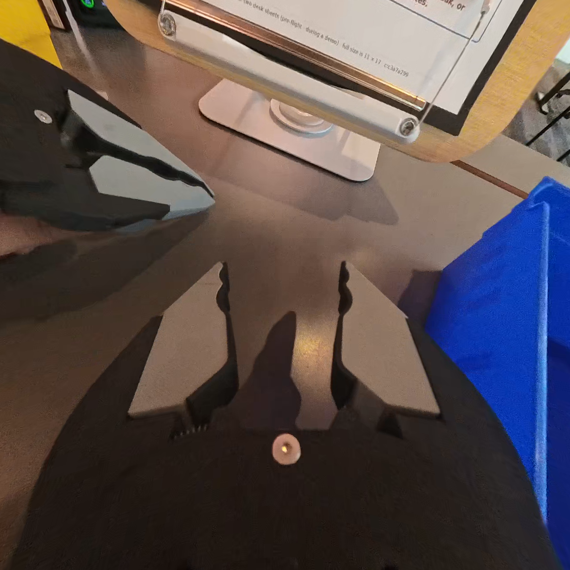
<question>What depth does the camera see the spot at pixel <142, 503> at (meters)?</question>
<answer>Approx. 0.042 meters</answer>
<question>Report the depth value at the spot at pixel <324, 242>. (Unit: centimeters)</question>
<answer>Approx. 23.4 centimeters</answer>
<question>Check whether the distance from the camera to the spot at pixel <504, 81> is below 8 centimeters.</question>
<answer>No</answer>
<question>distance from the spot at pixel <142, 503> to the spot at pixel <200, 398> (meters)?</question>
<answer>Approx. 0.023 meters</answer>
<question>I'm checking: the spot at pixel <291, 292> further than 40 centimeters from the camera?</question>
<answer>No</answer>
